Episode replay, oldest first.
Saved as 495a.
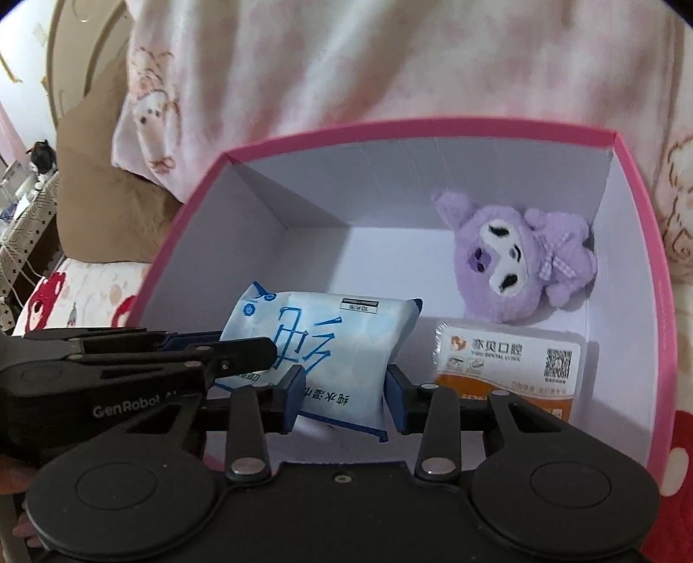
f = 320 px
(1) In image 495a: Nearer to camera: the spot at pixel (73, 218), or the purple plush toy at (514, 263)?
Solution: The purple plush toy at (514, 263).
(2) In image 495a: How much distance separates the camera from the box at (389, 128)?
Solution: 173 mm.
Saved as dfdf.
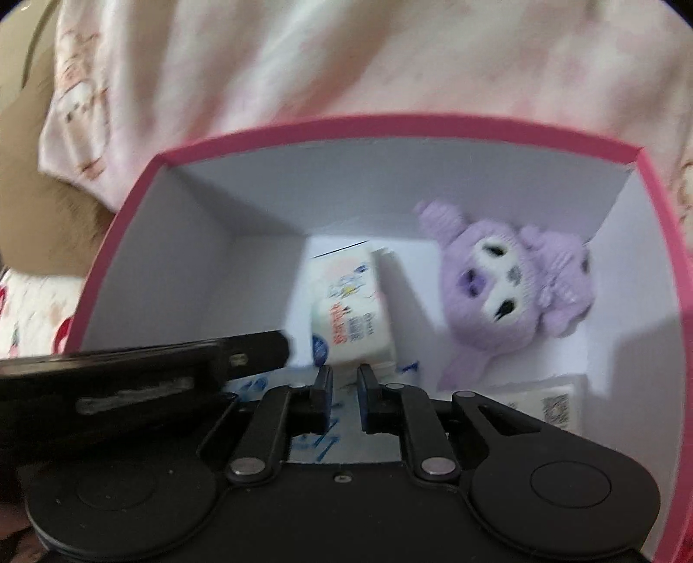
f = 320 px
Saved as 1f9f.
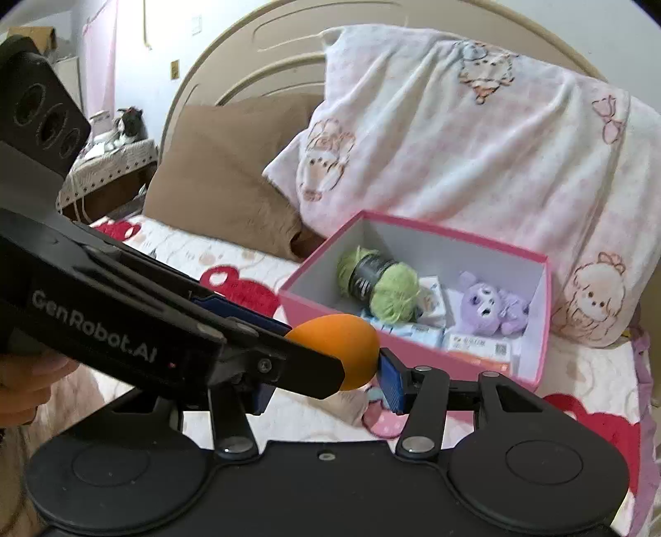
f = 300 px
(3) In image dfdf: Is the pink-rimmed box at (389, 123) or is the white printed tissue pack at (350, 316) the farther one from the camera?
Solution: The white printed tissue pack.
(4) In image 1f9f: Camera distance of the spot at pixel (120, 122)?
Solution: 1174 mm.
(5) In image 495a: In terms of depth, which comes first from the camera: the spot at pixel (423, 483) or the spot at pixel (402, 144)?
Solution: The spot at pixel (423, 483).
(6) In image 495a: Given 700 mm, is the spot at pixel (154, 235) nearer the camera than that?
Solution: Yep.
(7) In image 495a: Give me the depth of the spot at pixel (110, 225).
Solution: 388 mm.
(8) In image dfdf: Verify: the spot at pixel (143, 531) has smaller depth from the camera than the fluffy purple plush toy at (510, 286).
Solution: Yep.
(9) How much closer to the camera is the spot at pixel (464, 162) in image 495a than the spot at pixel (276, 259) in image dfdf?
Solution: 73 mm.
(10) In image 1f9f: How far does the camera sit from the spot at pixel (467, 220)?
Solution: 402 mm.
